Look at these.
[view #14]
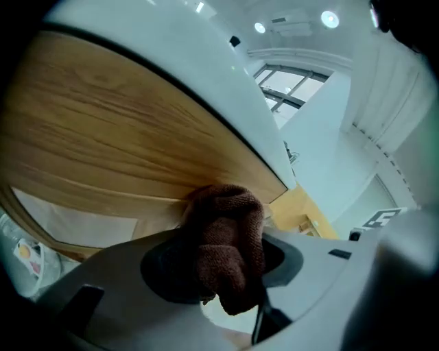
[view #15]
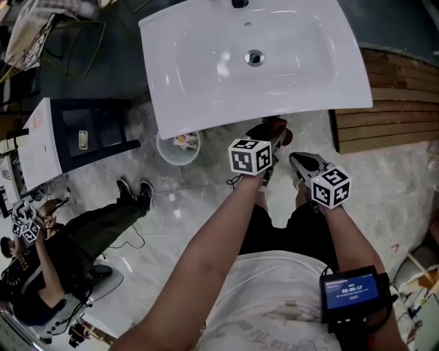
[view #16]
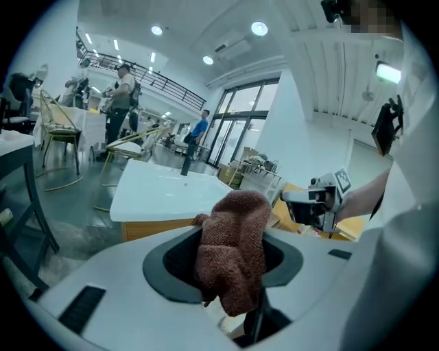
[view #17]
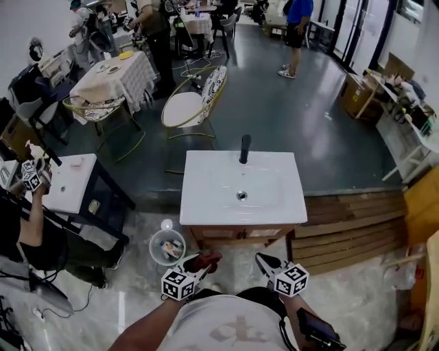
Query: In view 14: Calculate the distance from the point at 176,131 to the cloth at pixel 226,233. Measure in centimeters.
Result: 9.1 centimeters
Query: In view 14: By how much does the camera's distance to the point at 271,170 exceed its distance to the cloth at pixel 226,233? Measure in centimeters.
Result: 6.0 centimeters
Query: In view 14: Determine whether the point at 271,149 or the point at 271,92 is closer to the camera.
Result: The point at 271,149
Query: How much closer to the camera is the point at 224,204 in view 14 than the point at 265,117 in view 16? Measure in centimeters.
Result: 308.3 centimeters
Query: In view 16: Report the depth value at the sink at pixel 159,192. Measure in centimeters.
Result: 31.8 centimeters
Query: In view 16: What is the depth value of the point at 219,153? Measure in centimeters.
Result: 447.1 centimeters
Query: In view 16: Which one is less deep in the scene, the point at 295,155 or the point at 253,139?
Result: The point at 295,155
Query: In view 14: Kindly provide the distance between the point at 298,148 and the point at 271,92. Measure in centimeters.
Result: 265.8 centimeters
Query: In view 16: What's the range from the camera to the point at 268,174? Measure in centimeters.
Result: 222.3 centimeters
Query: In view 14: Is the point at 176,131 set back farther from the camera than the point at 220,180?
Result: Nope
